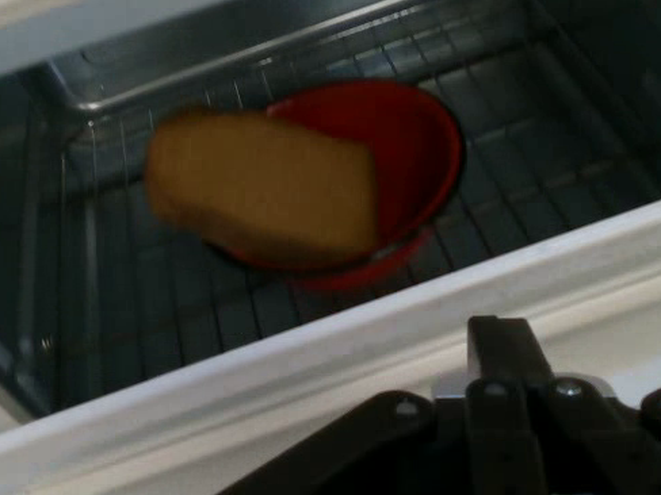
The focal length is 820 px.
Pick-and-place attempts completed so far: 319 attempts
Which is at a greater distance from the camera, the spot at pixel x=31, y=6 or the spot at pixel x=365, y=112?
spot at pixel x=365, y=112

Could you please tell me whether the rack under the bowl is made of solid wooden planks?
No, it's a wire rack.

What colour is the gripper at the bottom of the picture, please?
The gripper is black.

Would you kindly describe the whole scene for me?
A slice of bread, or something shaped like one, rests partly in a bowl on a wire rack. The rack is inside a dark compartment with a pale edge in front, which looks like an oven or a drawer. Part of a black gripper is visible at the bottom right, and the picture is somewhat blurry.

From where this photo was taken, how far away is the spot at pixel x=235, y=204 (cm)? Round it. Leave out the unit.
43

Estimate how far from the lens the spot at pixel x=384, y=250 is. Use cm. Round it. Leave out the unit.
43

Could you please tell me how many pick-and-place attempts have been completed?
319 attempts

